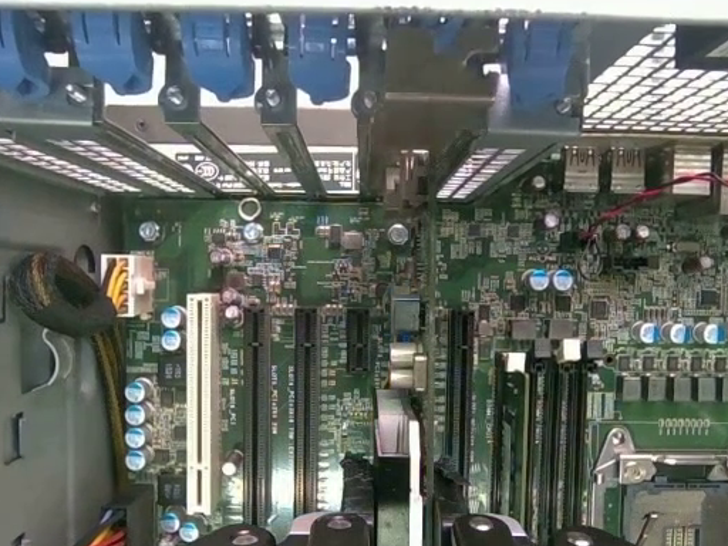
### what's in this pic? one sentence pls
It's a view inside an open computer case, showing a green circuit board with expansion slots, blue plastic latches along the top and black gripper fingers at the bottom edge.

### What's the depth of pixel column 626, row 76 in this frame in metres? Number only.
0.141

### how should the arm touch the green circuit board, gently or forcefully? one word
Gently

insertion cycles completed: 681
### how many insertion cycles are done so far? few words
681 insertion cycles

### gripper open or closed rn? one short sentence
The gripper is open, with a gap between its fingers.

